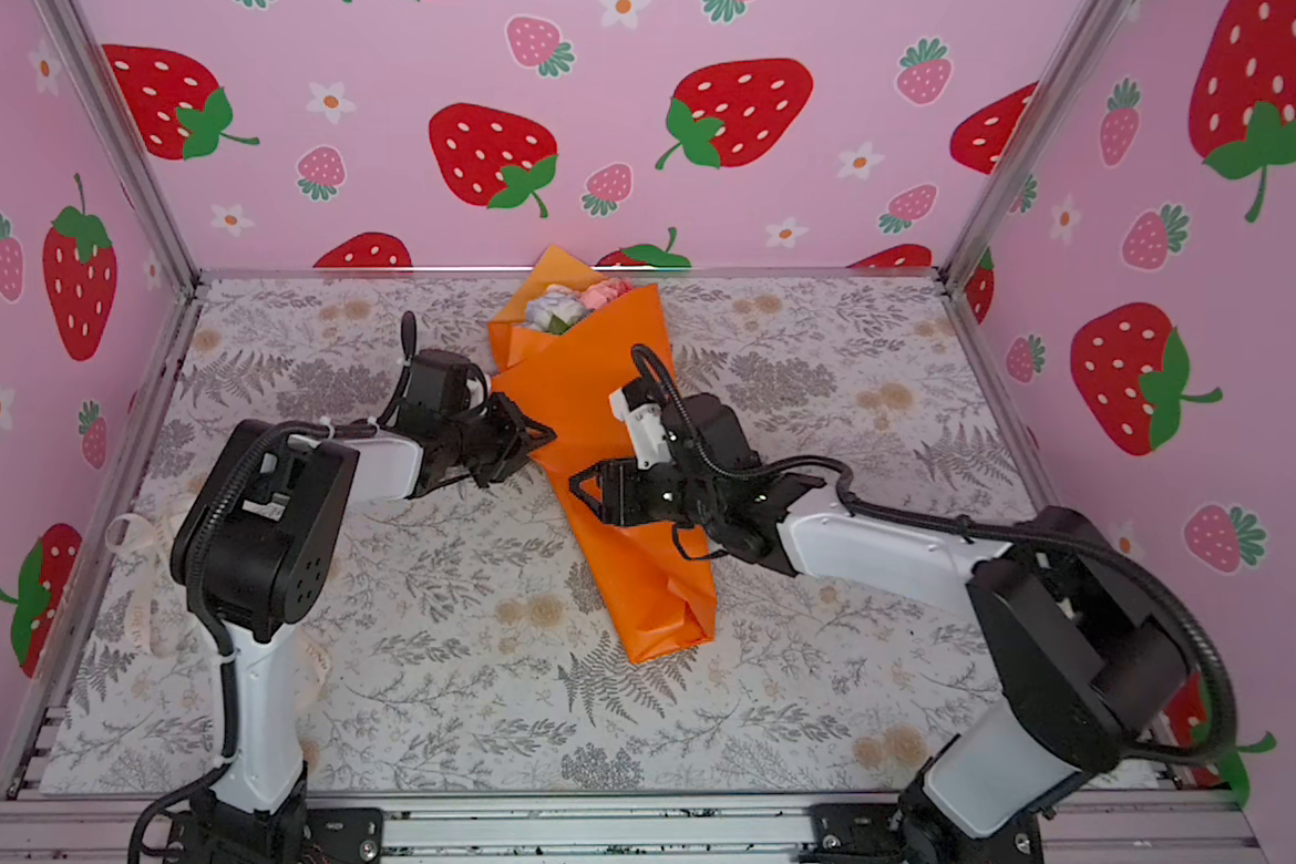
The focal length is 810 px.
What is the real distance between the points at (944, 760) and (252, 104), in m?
1.033
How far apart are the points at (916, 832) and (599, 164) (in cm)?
84.2
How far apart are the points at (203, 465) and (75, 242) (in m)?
0.316
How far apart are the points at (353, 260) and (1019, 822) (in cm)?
107.5
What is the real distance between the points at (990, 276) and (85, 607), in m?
1.292
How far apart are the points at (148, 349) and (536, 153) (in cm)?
63.9
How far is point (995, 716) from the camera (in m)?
0.542
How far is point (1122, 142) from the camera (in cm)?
93.4
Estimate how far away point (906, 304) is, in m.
1.211
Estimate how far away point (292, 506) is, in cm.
55.7
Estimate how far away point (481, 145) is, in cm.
110.1
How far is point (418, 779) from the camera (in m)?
0.797
